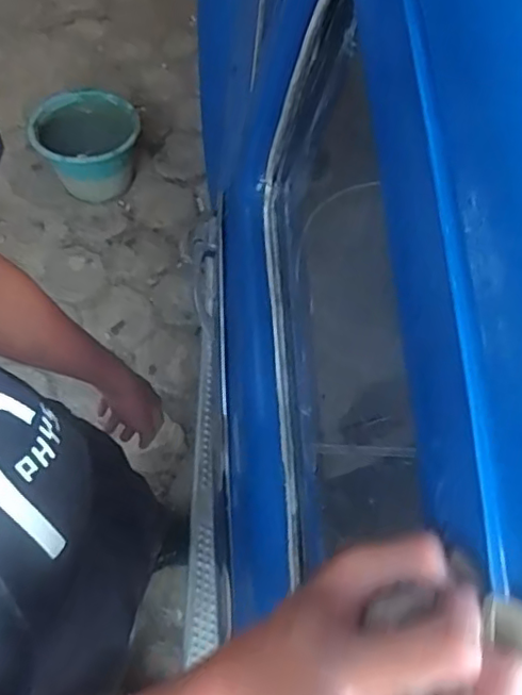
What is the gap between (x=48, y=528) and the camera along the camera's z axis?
14.82 inches

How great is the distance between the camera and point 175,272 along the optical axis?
1.78 meters

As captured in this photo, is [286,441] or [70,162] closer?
[286,441]

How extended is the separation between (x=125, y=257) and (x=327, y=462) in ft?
3.37

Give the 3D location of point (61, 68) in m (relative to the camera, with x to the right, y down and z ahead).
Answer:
(-0.656, -0.917, 2.057)

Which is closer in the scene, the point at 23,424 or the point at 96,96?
the point at 23,424

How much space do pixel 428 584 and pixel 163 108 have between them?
2.08m

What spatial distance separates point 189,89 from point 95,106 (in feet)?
1.28

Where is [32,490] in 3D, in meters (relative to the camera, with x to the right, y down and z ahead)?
(-0.132, 0.083, 0.360)

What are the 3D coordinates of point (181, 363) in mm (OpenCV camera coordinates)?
(-206, 41, 1610)

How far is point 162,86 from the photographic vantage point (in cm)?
213.2

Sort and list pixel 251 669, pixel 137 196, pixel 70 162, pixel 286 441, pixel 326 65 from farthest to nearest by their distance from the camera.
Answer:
pixel 137 196
pixel 70 162
pixel 286 441
pixel 326 65
pixel 251 669

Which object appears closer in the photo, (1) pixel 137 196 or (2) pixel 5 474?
(2) pixel 5 474

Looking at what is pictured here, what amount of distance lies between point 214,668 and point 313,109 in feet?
1.70

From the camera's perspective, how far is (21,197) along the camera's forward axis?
182.5cm

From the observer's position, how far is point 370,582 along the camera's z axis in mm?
263

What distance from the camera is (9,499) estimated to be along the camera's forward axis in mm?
351

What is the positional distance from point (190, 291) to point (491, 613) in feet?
5.15

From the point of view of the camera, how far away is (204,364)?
144.1cm

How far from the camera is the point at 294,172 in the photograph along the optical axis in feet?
2.37

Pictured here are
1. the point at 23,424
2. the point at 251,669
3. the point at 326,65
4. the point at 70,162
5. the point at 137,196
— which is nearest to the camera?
the point at 251,669

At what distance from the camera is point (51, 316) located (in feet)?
1.82

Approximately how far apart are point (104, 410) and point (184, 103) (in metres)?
1.62
